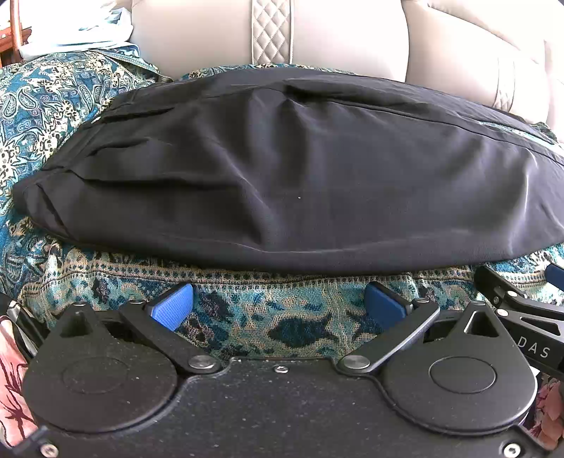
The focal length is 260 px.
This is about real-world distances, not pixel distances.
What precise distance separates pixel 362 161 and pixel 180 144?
151mm

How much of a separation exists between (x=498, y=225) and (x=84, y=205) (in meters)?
0.323

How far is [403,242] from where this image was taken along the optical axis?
14.9cm

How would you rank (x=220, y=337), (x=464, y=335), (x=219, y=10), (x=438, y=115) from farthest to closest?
(x=219, y=10) > (x=438, y=115) > (x=220, y=337) > (x=464, y=335)

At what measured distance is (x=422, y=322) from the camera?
0.076 metres

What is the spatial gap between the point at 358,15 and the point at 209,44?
33.4 centimetres

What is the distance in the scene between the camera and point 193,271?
0.139m

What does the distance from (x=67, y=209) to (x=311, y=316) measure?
0.622 ft

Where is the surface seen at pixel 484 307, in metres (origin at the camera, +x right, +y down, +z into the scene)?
(0.079, 0.033, 0.075)

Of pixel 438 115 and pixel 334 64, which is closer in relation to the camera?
pixel 438 115

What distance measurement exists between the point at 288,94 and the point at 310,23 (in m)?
0.330

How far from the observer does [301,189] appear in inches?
7.13

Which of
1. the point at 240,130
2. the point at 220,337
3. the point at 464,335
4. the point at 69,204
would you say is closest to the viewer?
the point at 464,335

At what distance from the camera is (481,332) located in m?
0.071

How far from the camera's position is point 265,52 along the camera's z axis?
1.542 feet

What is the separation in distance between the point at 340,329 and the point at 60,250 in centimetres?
19.0

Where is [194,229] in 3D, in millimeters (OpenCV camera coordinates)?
(-52, 4, 152)

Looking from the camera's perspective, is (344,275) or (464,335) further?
(344,275)

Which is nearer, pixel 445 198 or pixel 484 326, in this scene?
pixel 484 326

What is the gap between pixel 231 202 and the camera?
16.3 centimetres

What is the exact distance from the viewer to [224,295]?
13.1cm

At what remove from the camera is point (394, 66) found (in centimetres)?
49.4

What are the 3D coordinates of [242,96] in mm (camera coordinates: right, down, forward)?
(-40, -131, 249)
